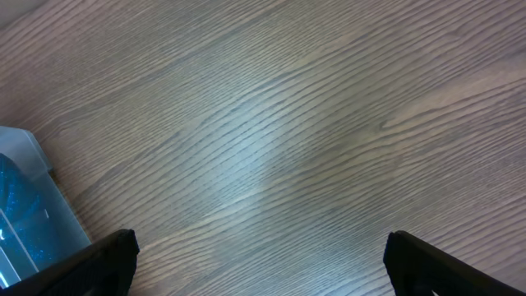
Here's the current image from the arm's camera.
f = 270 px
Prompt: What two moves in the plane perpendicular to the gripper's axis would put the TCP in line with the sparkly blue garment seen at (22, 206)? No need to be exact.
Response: 29 centimetres left; 13 centimetres down

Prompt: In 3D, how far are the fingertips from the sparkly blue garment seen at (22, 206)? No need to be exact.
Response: 37 centimetres

